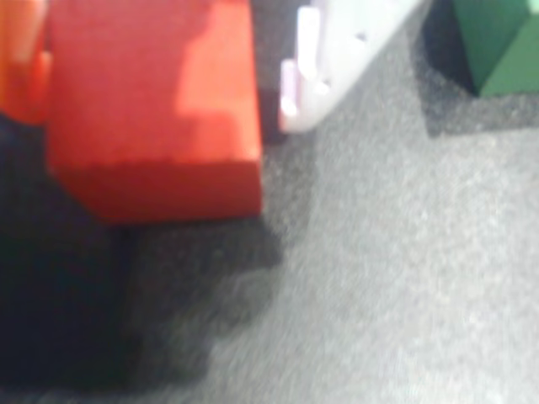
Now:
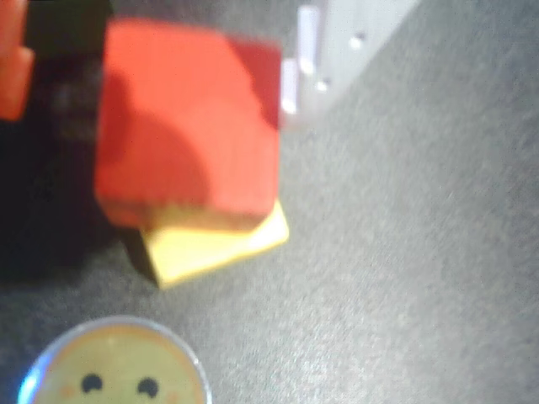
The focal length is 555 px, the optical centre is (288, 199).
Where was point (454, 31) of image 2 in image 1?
out of view
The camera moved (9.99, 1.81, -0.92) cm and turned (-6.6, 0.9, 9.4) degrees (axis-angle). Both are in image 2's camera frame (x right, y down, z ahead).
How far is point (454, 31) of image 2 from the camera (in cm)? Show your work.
In image 1: out of view, so can't triangulate
Depth by eye: about 9.0 cm
